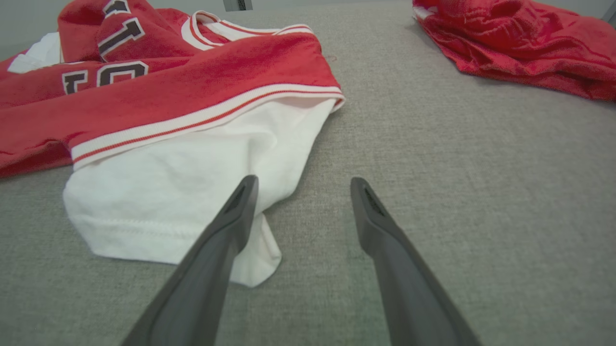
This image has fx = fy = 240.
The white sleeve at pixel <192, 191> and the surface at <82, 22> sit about 20.0 cm from each other.
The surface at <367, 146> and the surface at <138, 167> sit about 12.5 cm from each other.
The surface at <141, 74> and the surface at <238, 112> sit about 8.0 cm from each other.
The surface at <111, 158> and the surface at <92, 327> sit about 8.2 cm from each other.
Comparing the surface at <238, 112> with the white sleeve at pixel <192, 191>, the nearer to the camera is the white sleeve at pixel <192, 191>.
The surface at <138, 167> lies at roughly 12.0 cm from the camera.
